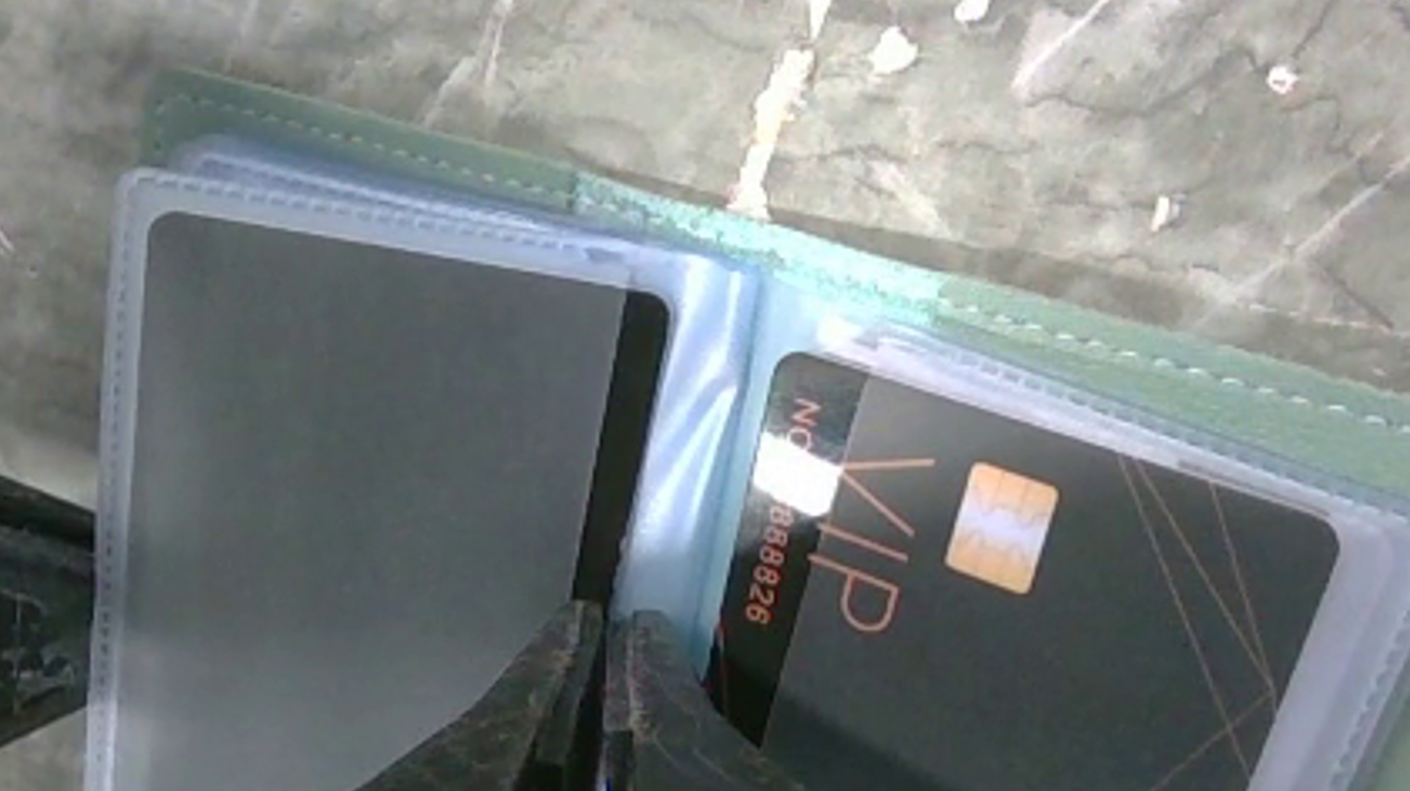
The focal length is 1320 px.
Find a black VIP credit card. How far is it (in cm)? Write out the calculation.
Location: (986, 604)
Endpoints: (736, 550), (1274, 714)
Size in pixels = √((1274 − 736)² + (714 − 550)²) = 562 px
Actual size ≈ 5.3 cm
Distance from the camera = focal length × actual size ÷ size in pixels = 1320 × 5.3 ÷ 562 = 12.4 cm
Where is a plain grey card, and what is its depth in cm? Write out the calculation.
Location: (360, 450)
Endpoints: (127, 510), (568, 592)
Size in pixels = √((568 − 127)² + (592 − 510)²) = 449 px
Actual size ≈ 4.9 cm
Distance from the camera = focal length × actual size ÷ size in pixels = 1320 × 4.9 ÷ 449 = 14.4 cm
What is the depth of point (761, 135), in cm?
13.8
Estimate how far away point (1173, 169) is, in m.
0.123
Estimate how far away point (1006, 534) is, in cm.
12.3
